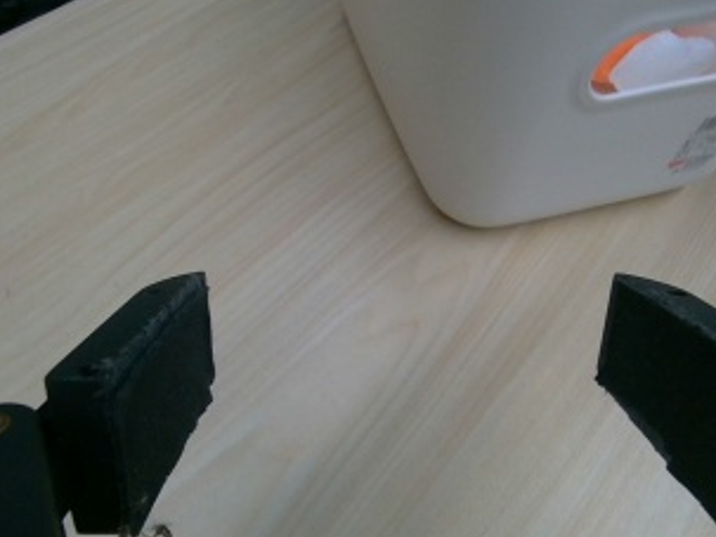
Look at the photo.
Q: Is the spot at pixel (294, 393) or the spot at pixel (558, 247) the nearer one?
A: The spot at pixel (294, 393)
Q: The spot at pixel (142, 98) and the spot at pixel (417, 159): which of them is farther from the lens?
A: The spot at pixel (142, 98)
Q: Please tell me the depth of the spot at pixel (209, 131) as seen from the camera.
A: Approximately 31.1 cm
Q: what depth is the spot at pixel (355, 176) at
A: Approximately 29.0 cm
